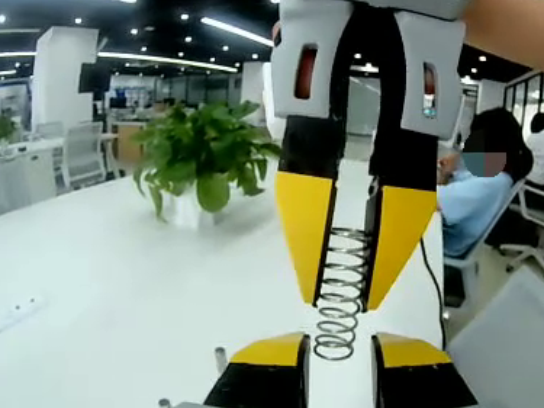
Which has more distance from the camera: the spot at 414,205 or the potted plant at 200,153? the potted plant at 200,153
Depth check: is the spot at 515,71 in front of the spot at 498,286 from the camera's point of view? Yes or no? no
How far into the scene is the spot at 134,54, counting from the camera? ~5413 millimeters
depth of the spot at 118,54 ~5210 millimeters
How much is the distance from the potted plant at 200,153 to the spot at 498,286? ~2089 millimeters
